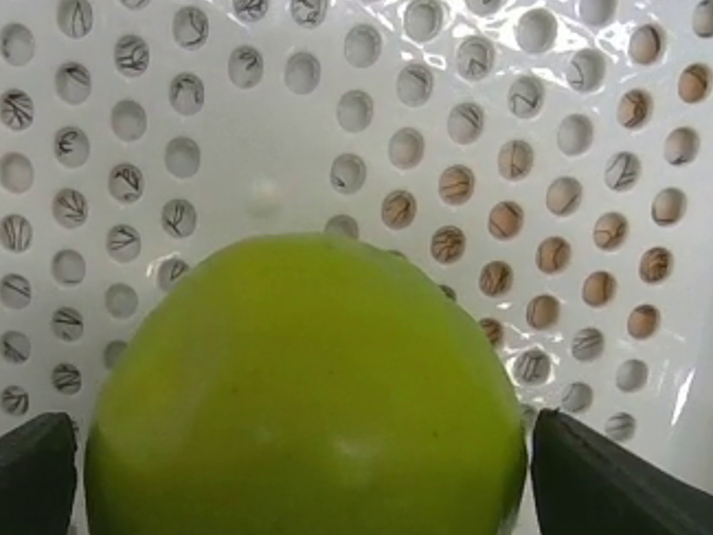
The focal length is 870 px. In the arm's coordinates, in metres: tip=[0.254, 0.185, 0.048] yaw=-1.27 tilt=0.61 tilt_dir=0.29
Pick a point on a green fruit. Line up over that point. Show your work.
Green fruit: pixel (306, 454)
Where the gripper would land: (302, 434)
Offset right in the picture: about 0.001 m
Offset up in the picture: about 0.008 m, ignoring height (the point only appears below the landing spot because of the viewpoint)
Picture right, in the arm's axes = (cos(yaw), sin(yaw)) = (cos(-1.27), sin(-1.27)) = (0.296, -0.955)
Picture up, in the arm's axes = (-sin(yaw), cos(yaw)) = (0.955, 0.296)
Move = offset right * picture right + offset up * picture up = 0.001 * (0.296, -0.955) + 0.008 * (0.955, 0.296) = (0.008, 0.001) m
Target = tip + move = (0.254, 0.185) + (0.008, 0.001) = (0.262, 0.186) m
Length of the move = sqrt(0.008^2 + 0.001^2) = 0.008 m
Lined up before moving (within 0.02 m)? 0.008 < 0.02, so yes
